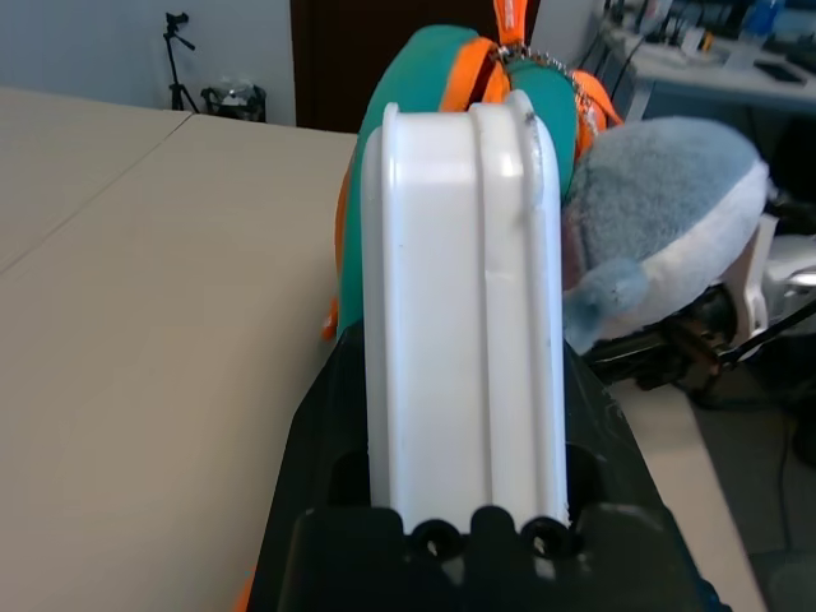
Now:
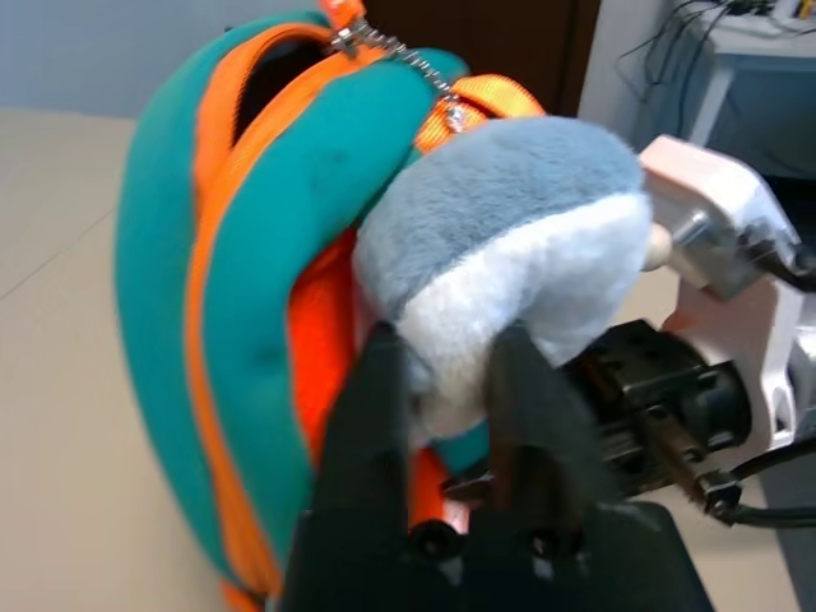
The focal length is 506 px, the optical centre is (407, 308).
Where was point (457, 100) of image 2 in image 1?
[577, 96]
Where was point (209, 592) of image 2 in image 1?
hidden
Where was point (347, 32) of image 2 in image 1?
[511, 44]
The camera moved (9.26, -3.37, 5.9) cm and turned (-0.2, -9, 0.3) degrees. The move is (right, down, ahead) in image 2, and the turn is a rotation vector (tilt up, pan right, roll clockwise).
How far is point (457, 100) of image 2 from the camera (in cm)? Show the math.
Same point in image 1: (577, 96)
Lens distortion: small
With the camera's turn undone = (577, 96) rotated by (0.2, 9, -0.3) degrees = (670, 78)
Disparity in x = 670 − 457 = 213 px
Pixels from centre = 670 − 407 = 263 px
Depth = (focal length × move right − pixels from centre × move ahead) ÷ disparity = (506 × 9.26 − 263 × 5.9) ÷ 213 = (4685.56 − 1551.7) ÷ 213 = 3133.86 ÷ 213 = 14.7 cm
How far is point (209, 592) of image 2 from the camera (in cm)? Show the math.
Same point in image 1: hidden, so can't triangulate
Depth by eye ≈ 26.5 cm
